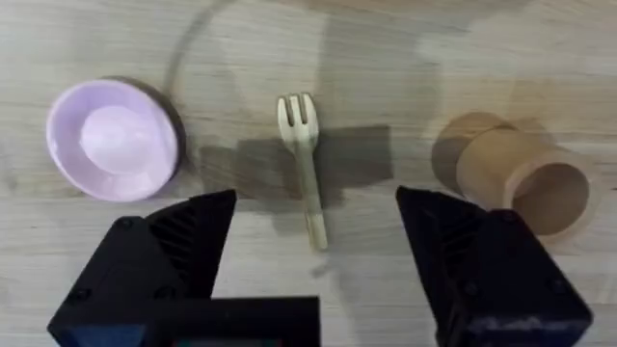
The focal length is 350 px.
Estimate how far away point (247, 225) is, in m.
0.25
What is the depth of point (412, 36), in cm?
22.0
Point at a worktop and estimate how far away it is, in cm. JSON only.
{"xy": [387, 39], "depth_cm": 21.9}
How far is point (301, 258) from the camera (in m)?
0.27
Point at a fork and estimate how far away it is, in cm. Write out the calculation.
Location: (304, 165)
Edge pixels: (292, 93), (323, 250)
Span in pixels = √((323 - 292)² + (250 - 93)²) = 160 px
Actual span ≈ 11.4 cm
Distance = focal length × actual span / span in pixels = 350 × 11.4 / 160 = 24.9 cm
